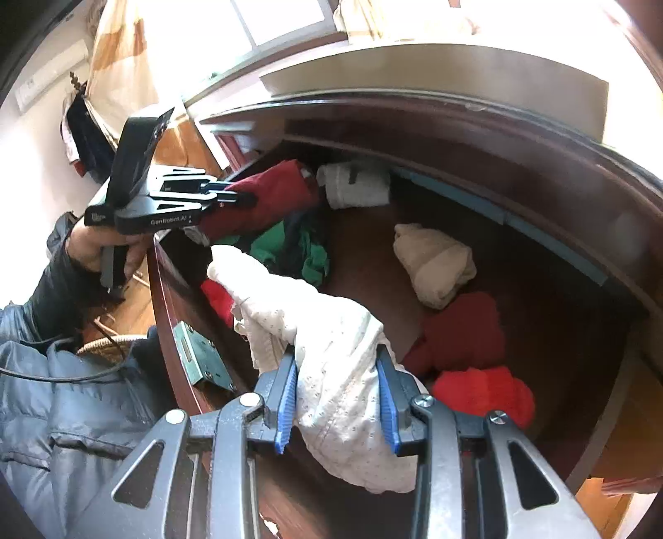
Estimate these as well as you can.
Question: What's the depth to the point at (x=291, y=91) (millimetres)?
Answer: roughly 202 mm

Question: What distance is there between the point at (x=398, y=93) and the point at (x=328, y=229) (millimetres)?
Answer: roughly 176 mm

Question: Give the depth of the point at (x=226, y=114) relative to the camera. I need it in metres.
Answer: roughly 0.324 m

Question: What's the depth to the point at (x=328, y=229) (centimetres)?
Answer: roughly 28.3 cm

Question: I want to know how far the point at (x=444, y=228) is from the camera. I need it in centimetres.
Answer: roughly 23.5 cm

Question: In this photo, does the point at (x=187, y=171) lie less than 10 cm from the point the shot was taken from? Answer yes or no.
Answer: no

